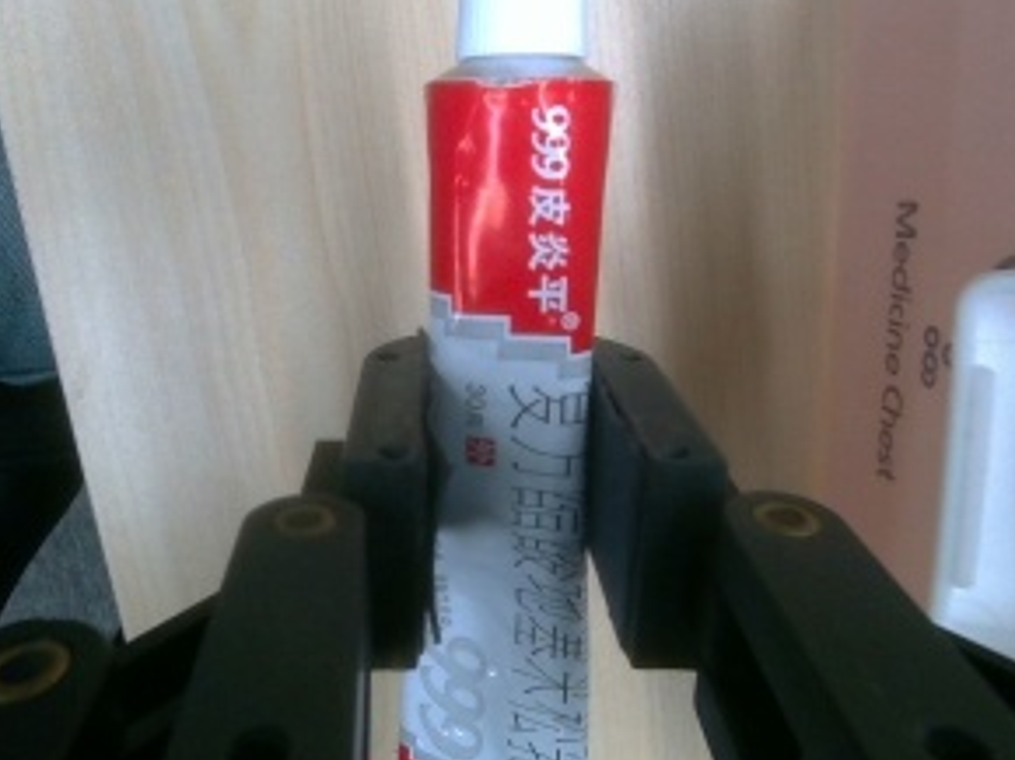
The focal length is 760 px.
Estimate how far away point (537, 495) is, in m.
0.077
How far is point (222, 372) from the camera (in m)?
0.192
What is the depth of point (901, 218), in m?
0.144
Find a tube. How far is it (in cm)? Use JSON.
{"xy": [519, 103], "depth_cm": 6.7}
